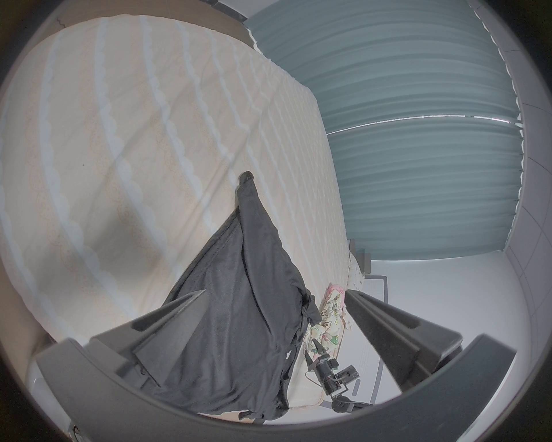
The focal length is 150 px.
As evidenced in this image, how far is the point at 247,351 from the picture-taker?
22.9 cm

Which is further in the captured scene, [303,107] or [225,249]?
[303,107]

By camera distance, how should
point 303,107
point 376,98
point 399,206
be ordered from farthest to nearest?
point 399,206 → point 376,98 → point 303,107

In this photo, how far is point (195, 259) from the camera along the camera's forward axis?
179 mm

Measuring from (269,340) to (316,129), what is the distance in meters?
0.98

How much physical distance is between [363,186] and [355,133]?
0.54 m

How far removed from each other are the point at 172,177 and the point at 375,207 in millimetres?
1817

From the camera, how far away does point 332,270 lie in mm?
819

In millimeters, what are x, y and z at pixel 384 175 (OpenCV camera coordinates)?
(1092, -448, 1258)

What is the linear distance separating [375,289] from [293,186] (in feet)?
5.69

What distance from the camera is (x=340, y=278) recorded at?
1.03 metres

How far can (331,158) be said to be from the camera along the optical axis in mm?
1073

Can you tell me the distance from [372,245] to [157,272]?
2.19m

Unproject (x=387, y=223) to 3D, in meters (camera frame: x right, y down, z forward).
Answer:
(1.317, 0.029, 1.496)

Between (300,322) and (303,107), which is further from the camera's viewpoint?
(303,107)

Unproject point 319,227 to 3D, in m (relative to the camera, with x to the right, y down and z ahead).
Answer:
(0.191, 0.029, 0.634)

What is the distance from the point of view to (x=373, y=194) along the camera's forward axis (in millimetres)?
1412

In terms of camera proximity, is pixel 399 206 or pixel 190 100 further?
pixel 399 206

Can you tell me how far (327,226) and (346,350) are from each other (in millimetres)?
1253

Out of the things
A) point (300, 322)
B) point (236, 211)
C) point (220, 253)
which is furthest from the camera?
point (300, 322)

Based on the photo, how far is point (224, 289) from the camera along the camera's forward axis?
208 mm

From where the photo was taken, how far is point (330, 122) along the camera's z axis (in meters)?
1.23

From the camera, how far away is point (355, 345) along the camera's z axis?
1.03 metres
